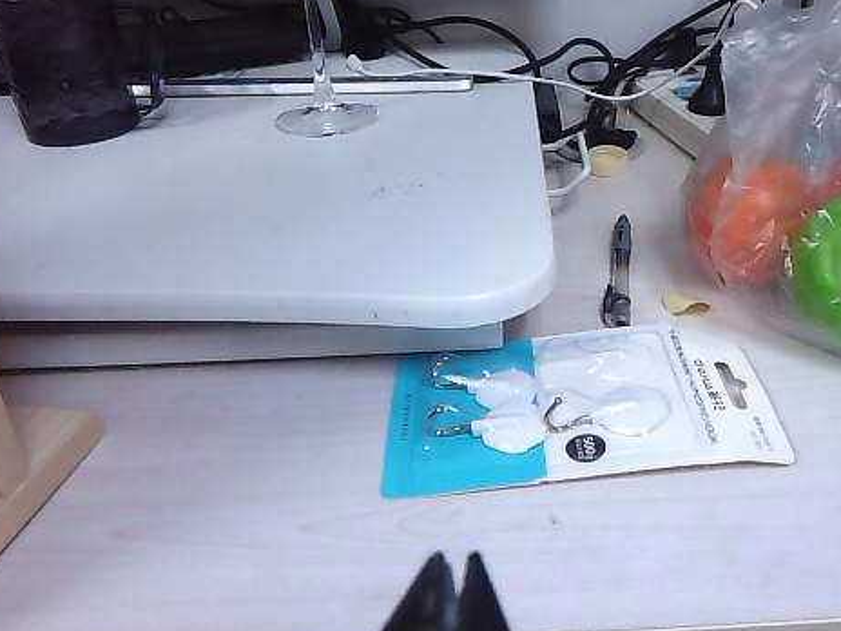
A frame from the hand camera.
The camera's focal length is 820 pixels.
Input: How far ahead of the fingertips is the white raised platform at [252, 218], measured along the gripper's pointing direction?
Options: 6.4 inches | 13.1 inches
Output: 13.1 inches
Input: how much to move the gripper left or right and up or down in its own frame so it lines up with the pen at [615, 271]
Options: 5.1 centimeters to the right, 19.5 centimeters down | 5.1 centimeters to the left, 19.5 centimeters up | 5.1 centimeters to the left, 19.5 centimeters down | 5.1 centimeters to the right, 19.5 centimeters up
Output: 5.1 centimeters to the right, 19.5 centimeters down
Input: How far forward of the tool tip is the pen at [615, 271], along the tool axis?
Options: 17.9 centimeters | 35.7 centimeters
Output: 35.7 centimeters
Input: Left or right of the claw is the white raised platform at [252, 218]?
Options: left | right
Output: left
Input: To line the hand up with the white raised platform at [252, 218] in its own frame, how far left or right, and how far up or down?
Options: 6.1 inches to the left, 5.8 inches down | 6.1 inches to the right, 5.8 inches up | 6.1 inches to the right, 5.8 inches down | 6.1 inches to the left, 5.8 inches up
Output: 6.1 inches to the left, 5.8 inches down
